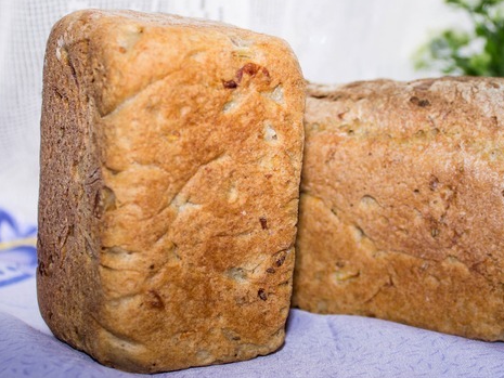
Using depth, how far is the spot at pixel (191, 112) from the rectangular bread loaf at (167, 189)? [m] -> Close to 0.040 meters.
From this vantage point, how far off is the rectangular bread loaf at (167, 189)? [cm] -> It's about 47.7 centimeters away.
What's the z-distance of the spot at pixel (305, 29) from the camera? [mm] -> Roughly 712 millimeters from the viewpoint.
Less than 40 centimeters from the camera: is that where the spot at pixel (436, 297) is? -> No.
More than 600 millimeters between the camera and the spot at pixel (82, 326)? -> No.
